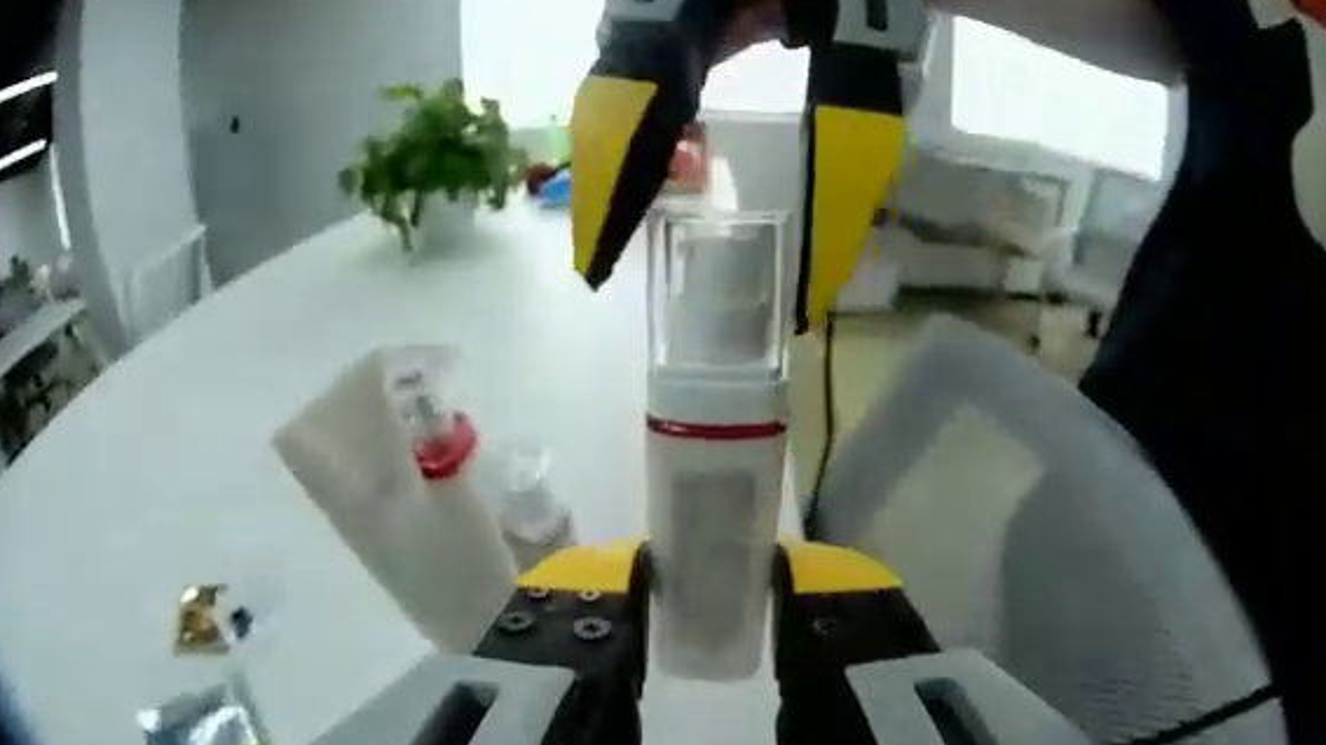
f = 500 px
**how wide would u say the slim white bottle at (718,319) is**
1.0 inches.

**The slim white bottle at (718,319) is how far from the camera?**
3.5 inches.

